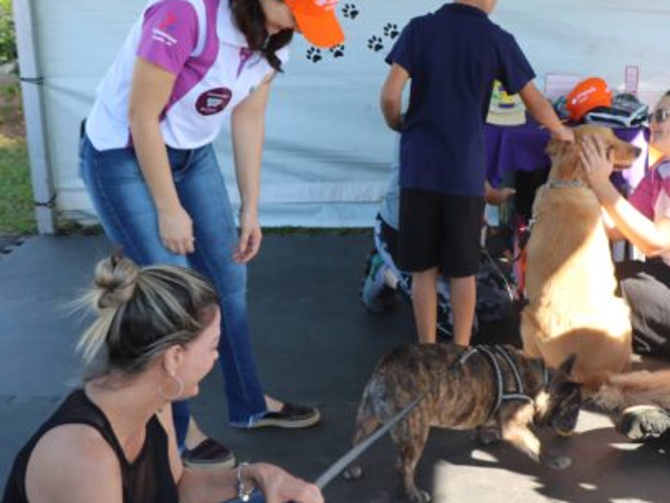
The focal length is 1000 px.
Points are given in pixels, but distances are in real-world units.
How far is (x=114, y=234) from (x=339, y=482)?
43.5 inches

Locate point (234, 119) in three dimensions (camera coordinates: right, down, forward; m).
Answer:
(-0.32, -0.43, 3.32)

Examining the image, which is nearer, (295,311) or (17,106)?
(295,311)

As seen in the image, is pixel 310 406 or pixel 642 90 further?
pixel 642 90

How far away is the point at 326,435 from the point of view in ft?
12.2

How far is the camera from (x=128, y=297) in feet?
6.27

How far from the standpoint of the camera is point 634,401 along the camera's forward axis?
3674mm

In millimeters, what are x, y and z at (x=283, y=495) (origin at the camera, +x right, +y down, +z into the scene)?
(-104, 504, 2069)

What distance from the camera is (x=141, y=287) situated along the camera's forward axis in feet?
6.27

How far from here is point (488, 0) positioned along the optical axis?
12.6 feet

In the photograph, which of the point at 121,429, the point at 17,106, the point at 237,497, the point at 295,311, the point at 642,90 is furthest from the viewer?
the point at 17,106

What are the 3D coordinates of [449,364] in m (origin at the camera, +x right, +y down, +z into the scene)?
(0.37, 0.37, 3.19)

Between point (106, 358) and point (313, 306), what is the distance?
125 inches

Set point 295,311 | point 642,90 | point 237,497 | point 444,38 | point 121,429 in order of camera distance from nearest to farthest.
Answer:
point 121,429, point 237,497, point 444,38, point 295,311, point 642,90

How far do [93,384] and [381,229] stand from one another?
2.84 meters

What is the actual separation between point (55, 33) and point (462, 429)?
378cm

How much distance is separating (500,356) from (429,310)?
86 cm

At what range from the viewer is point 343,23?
597 cm

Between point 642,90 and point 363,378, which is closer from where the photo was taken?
point 363,378

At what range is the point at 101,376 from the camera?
1.89m

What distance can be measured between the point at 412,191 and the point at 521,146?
976mm

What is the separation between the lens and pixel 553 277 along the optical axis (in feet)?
12.1

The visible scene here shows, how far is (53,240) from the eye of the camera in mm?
6227
